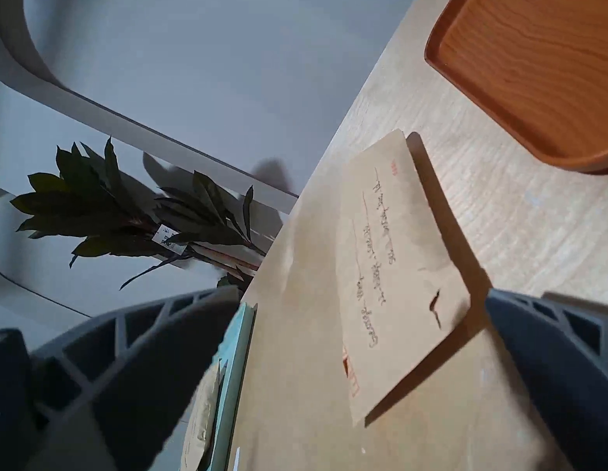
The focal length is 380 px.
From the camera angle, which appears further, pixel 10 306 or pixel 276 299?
pixel 10 306

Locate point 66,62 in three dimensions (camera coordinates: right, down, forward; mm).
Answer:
(-1033, -714, 1529)

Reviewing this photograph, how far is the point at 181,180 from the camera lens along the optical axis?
62.68 inches

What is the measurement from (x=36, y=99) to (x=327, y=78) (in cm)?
117.6

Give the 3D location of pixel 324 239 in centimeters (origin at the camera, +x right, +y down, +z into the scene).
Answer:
(1.8, 0.6, 37.8)

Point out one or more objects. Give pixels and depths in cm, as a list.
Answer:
- envelope (386, 276): 18.4 cm

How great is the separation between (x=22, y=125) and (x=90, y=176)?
45.9cm

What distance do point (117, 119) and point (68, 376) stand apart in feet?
5.870

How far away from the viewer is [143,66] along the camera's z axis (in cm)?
153.1

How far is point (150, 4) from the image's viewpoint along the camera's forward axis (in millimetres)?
1392

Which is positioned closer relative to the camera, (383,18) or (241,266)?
(383,18)

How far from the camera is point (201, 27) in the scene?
4.711 feet

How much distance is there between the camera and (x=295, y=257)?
1.510 ft

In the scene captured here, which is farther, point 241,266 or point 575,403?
point 241,266

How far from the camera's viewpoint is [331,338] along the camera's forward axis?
0.898 ft

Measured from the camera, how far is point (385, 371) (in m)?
0.170

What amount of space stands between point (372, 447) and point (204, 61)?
1621mm

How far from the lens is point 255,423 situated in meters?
0.368
